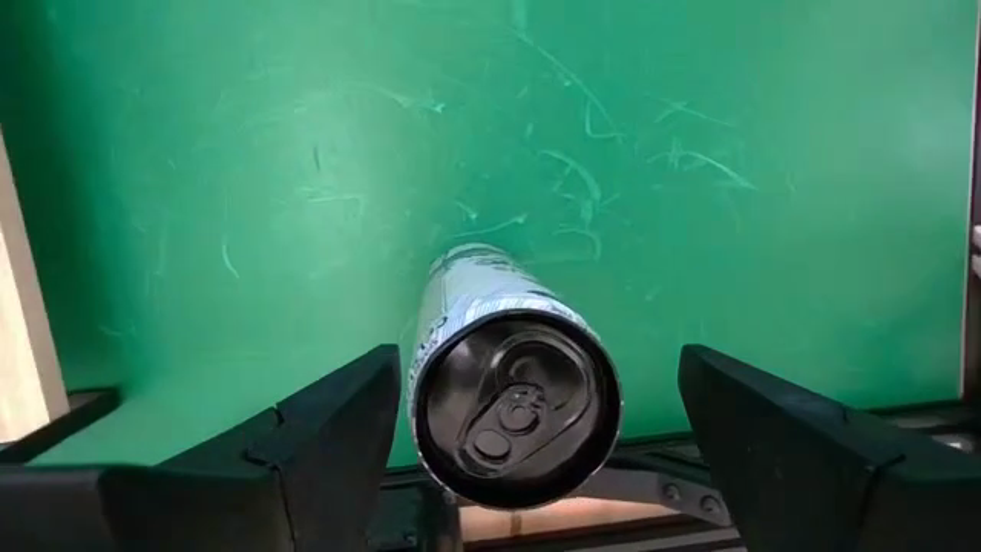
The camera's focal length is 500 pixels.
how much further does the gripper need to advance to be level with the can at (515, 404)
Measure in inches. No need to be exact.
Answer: 1
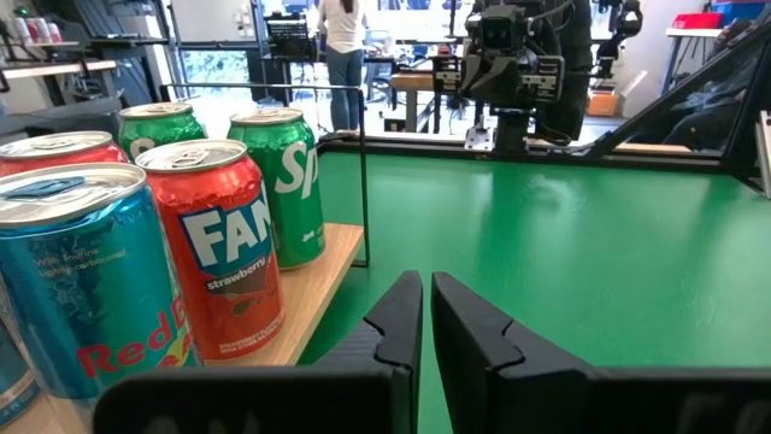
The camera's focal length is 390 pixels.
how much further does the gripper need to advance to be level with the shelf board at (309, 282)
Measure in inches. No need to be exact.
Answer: 7
